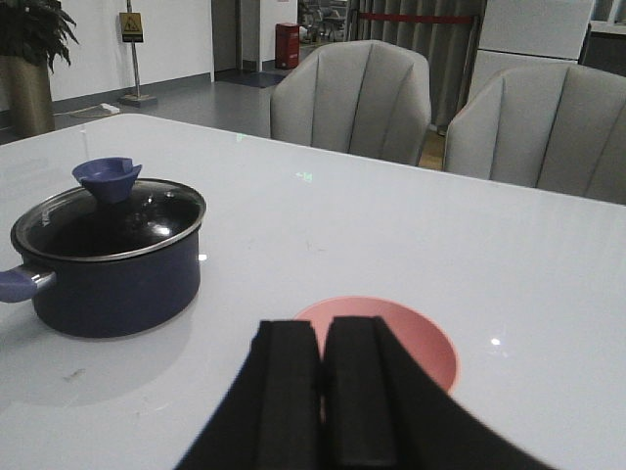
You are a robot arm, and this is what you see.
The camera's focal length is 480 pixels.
Operator: How far does the camera sit from the pink bowl at x=411, y=334 in inches? Just the number.
Robot: 16.1
Operator: What's the distance from my viewpoint to the spot at pixel x=615, y=251 in inches? Just the number.
Robot: 26.1
Operator: Tell me how far into the scene the spot at pixel x=351, y=86 sits, measured from the camera. Use inches. Just the number.
Robot: 57.0
Operator: the spot at pixel x=436, y=251 vs the spot at pixel x=340, y=409, which is further away
Robot: spot at pixel x=436, y=251
Operator: How far is the spot at pixel x=129, y=240 from where the picture was taken in inches? Just the number.
Robot: 16.7
Operator: Can you tell me which is farther away, the spot at pixel x=350, y=164 or the spot at pixel x=39, y=390?
Robot: spot at pixel x=350, y=164
Operator: Can you measure the pink bowl at x=411, y=334 to the spot at pixel x=39, y=390 in inches? Just the number.
Robot: 12.0
